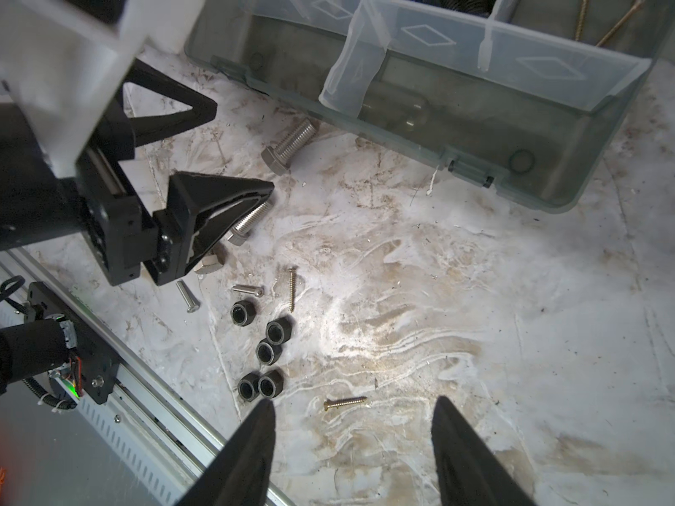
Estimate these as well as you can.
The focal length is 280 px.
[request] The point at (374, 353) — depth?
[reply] 23.7 cm.
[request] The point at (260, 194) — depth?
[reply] 20.3 cm.
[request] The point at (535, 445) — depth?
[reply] 19.1 cm.
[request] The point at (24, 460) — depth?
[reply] 49.0 cm.
